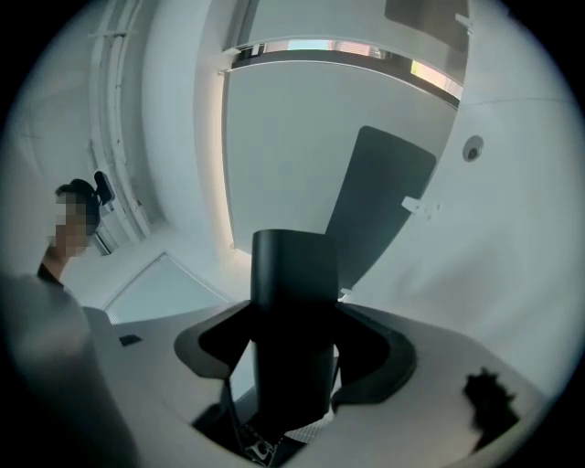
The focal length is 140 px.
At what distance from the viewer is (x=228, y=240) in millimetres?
1165

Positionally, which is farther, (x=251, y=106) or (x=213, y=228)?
(x=213, y=228)

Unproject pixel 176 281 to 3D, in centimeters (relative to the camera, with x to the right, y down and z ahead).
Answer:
(-99.0, 42.2, 92.5)

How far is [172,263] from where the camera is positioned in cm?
104.7

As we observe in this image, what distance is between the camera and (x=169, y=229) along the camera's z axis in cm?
135.2

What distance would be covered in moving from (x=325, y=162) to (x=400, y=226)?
407 mm

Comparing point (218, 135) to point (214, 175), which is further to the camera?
point (214, 175)

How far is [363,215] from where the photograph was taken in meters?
0.433

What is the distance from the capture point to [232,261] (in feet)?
3.864

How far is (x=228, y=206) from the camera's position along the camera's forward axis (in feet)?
3.198

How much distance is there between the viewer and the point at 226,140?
2.249 ft

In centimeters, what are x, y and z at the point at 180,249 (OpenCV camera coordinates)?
(-115.5, 18.2, 117.1)

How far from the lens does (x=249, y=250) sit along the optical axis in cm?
118.1

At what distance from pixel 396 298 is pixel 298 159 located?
2.191 feet

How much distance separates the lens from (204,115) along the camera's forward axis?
534mm

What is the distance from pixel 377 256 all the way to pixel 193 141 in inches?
41.71

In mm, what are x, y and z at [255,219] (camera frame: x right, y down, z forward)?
(-269, -87, 942)

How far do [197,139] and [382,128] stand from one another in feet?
2.921

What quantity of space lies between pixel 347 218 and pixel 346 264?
23.6 centimetres

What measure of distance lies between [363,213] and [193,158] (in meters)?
0.906

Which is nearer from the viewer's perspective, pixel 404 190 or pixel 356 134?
pixel 404 190

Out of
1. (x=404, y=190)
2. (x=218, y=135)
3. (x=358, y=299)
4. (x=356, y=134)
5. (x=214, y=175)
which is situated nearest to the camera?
(x=404, y=190)

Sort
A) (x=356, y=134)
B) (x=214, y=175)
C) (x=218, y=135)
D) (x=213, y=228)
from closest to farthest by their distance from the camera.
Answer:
(x=356, y=134) → (x=218, y=135) → (x=214, y=175) → (x=213, y=228)
